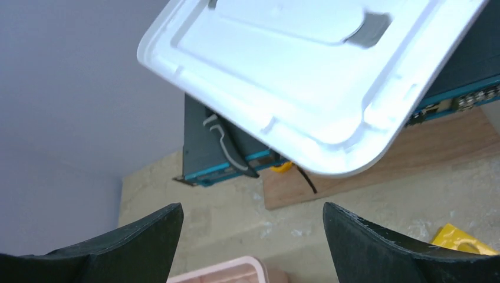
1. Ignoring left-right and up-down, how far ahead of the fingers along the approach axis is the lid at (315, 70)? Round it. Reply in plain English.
Around 9 centimeters forward.
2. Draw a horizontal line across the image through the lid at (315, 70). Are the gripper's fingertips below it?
Yes.
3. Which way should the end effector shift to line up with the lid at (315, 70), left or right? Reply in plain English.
Right, I think.
